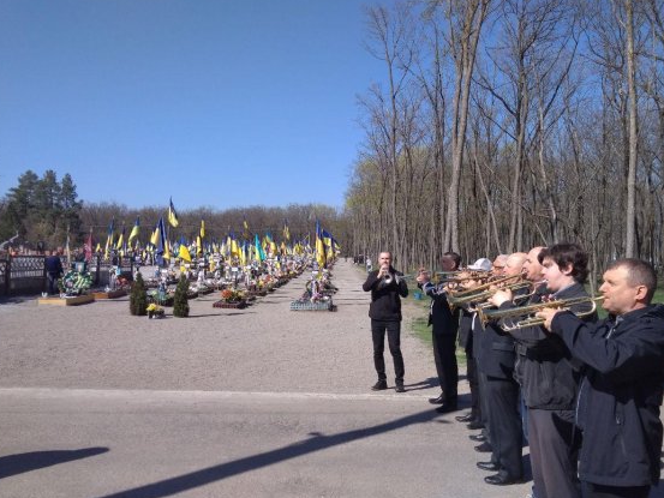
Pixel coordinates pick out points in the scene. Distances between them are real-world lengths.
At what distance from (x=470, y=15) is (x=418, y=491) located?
1296cm

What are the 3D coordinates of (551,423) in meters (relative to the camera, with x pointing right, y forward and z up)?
(1.37, 3.67, -1.09)

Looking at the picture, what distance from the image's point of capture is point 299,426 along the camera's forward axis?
6458 mm

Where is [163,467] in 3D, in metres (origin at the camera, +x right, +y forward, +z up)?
(-1.45, 5.14, -1.89)

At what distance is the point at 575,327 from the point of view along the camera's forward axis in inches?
113

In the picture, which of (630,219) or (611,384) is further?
(630,219)

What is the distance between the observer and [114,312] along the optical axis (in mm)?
19266

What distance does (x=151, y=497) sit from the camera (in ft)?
14.8

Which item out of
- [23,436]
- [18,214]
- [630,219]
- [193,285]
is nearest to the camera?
[23,436]

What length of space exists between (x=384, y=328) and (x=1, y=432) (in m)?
4.62

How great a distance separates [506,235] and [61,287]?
29.7m

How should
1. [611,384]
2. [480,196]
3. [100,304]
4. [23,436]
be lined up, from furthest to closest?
[480,196], [100,304], [23,436], [611,384]

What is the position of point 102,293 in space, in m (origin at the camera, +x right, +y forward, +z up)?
(-9.65, 25.17, -1.87)

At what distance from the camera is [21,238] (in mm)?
61792

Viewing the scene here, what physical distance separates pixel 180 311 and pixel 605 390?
1631 centimetres

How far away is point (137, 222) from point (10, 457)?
1092 inches

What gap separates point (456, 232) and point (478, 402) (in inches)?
354

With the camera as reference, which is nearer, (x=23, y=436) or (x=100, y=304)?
(x=23, y=436)

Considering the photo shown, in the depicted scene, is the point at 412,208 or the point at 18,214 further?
the point at 18,214

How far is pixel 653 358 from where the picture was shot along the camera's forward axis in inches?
105

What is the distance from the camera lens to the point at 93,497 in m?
4.52

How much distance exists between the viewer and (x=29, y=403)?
7.35 metres

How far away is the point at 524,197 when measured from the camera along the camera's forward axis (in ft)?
100
